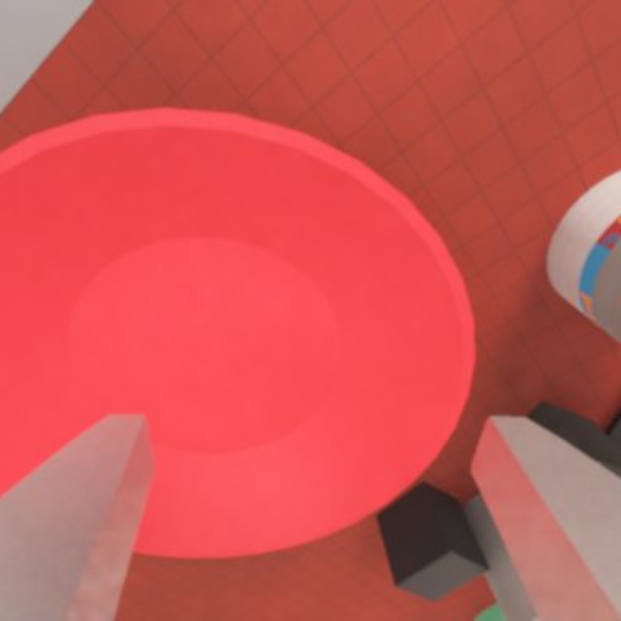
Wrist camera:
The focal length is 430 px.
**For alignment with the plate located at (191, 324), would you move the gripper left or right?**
Left.

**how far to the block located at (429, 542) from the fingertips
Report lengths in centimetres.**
Around 10.7 cm.

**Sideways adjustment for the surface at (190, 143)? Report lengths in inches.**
Left 1.0 in.

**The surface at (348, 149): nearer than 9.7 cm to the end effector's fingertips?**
Yes.

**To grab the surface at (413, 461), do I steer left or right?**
Right.

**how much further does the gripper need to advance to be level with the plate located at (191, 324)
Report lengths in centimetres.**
Around 4.6 cm.

